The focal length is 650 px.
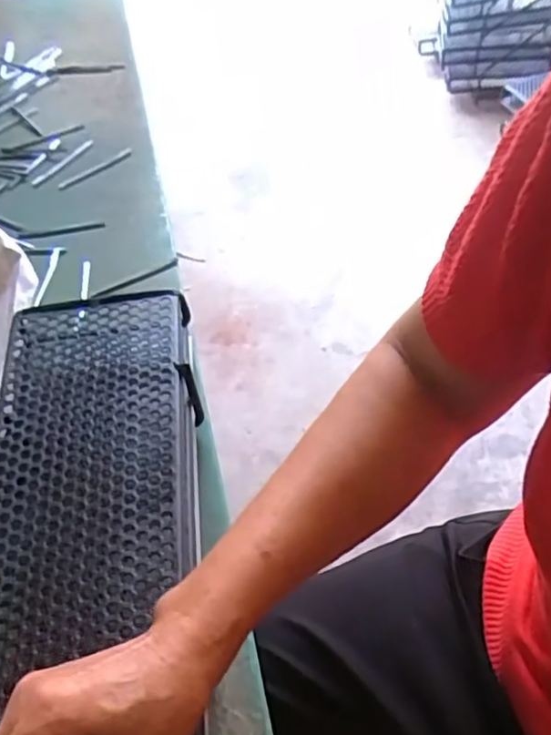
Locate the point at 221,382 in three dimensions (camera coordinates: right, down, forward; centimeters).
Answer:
(-12.0, 4.8, 146.1)

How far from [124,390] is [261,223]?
1.475 m

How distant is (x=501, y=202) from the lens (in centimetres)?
30.0

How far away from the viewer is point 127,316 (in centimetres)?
55.9

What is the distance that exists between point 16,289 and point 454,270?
0.476 meters

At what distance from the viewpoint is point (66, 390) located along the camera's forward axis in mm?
510

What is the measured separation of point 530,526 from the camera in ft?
1.110

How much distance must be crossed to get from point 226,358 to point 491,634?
1123 mm

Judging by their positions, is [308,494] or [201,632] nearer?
[201,632]

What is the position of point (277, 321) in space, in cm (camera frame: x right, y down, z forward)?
(0.4, -9.1, 157.1)

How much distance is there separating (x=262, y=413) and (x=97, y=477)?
3.042 feet

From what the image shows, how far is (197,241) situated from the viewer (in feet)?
5.632

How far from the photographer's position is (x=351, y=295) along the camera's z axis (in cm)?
167.2

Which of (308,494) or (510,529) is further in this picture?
(510,529)

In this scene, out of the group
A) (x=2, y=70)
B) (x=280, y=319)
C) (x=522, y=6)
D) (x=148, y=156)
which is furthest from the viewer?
(x=522, y=6)

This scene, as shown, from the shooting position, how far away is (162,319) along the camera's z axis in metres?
0.556

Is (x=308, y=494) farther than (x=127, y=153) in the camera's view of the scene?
No

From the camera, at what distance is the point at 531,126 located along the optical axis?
0.936ft

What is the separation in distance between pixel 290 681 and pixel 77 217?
0.586m

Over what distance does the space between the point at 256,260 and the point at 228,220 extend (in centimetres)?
12.4

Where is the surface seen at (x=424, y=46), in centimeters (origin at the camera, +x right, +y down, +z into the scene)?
(50.3, -104.2, 238.9)

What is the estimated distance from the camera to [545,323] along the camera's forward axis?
292mm

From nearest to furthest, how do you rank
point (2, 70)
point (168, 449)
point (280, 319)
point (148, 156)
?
point (168, 449) → point (148, 156) → point (2, 70) → point (280, 319)
